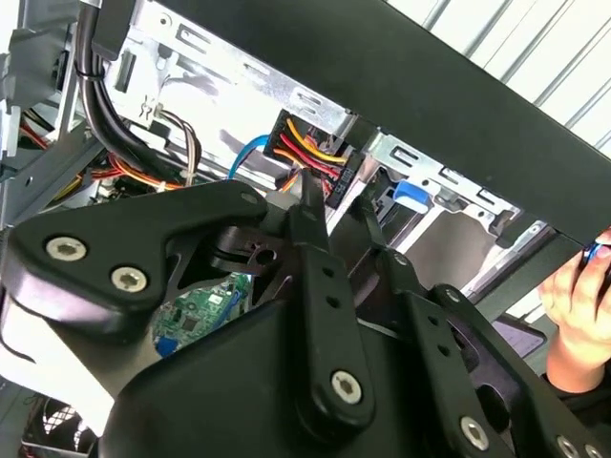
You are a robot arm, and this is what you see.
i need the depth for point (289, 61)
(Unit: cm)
The camera's distance to point (289, 61) comes out to 13.0 cm.
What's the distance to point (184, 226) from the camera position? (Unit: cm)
From where the picture was taken, point (184, 226) is about 8.8 cm away.
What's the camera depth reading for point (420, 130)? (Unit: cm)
In camera coordinates, point (420, 130) has a depth of 14.5 cm.
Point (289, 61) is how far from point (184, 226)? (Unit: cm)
The 3D distance between point (184, 226) and point (289, 61) comes to 7.5 cm.
